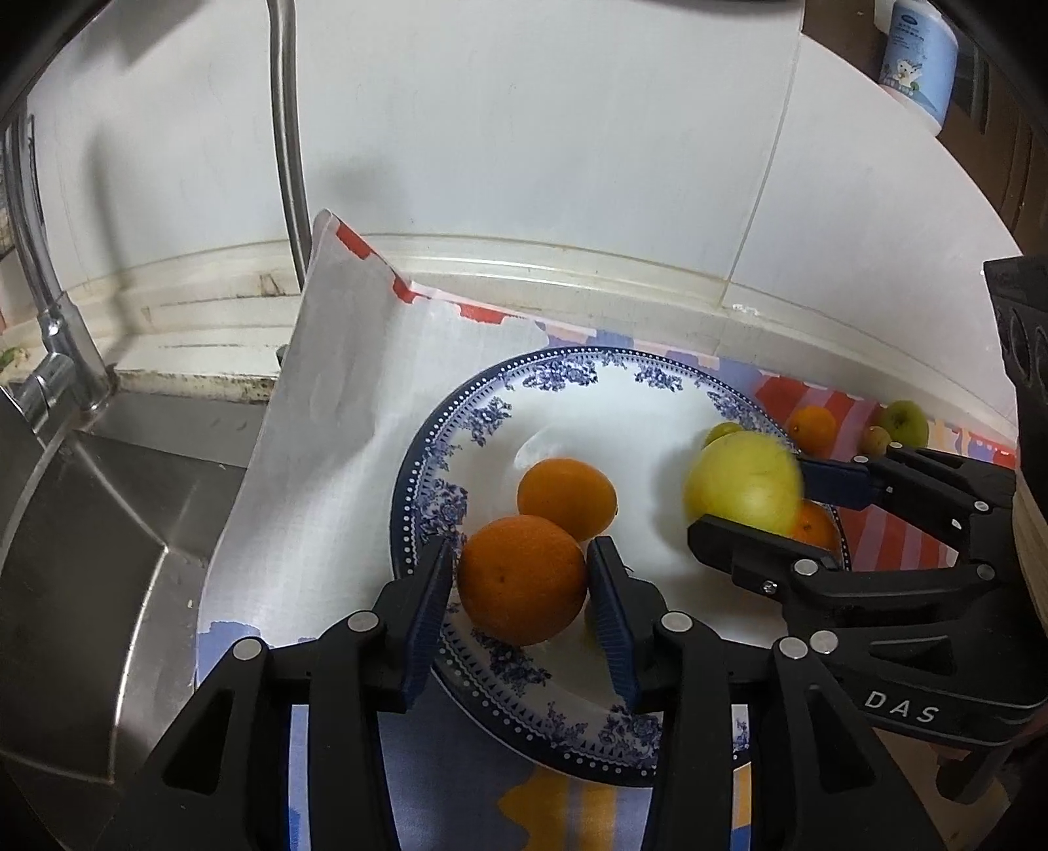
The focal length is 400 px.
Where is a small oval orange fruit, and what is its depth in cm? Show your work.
Location: (565, 491)
Edge pixels: (524, 474), (613, 517)
Size in pixels = √((613 − 524)² + (517 − 474)²) = 99 px
Actual size ≈ 3.8 cm
Distance = focal length × actual size / size in pixels = 400 × 3.8 / 99 = 15.4 cm
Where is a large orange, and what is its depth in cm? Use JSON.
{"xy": [522, 568], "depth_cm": 10.2}
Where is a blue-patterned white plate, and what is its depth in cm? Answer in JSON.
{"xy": [635, 415], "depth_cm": 20.9}
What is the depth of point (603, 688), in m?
0.117
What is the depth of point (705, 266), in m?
0.215
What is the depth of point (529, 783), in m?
0.097
